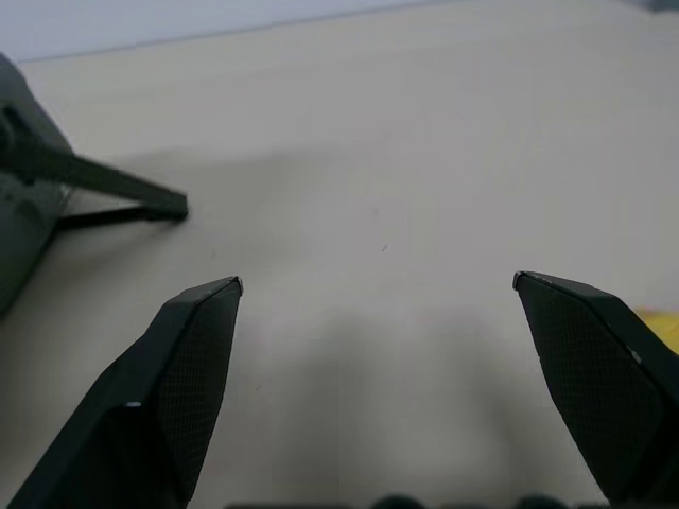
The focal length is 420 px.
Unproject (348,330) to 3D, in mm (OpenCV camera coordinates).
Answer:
(5, 27, 148)

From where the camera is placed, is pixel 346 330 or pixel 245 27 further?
pixel 245 27

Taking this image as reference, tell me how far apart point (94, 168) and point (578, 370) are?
161 millimetres

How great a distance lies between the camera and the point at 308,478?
114 mm

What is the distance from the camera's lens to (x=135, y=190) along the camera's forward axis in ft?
0.57

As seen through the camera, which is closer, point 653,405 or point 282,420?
point 653,405

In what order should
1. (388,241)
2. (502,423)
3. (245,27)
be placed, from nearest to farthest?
(502,423) < (388,241) < (245,27)

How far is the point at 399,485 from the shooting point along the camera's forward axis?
4.41 inches

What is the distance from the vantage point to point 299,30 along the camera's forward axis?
470 mm

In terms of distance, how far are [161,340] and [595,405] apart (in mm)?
75

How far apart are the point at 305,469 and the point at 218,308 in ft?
0.19

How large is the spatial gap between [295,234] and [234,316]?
9.3 cm

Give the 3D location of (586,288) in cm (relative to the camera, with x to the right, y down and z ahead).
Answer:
(5.0, 0.7, 8.2)

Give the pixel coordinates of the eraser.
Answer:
[660, 328]

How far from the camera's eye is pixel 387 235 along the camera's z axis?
18.1 cm

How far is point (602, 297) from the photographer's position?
0.08 meters

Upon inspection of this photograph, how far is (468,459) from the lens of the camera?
11.3 centimetres

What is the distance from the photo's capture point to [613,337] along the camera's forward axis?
0.221 ft
